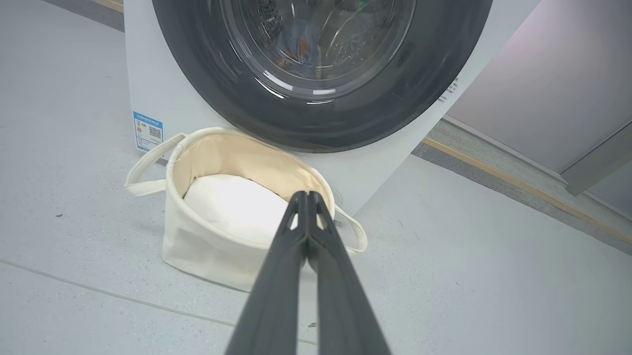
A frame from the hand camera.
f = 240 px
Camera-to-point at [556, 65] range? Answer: 1.180 meters
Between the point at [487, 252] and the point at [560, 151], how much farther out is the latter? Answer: 0.601 meters
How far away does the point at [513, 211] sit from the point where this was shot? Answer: 1.288 meters
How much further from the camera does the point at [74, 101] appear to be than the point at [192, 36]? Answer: 0.270 meters
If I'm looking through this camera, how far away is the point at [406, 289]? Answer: 0.663 meters
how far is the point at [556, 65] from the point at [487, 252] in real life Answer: 1.067 meters
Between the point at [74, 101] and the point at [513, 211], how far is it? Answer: 1.922 meters
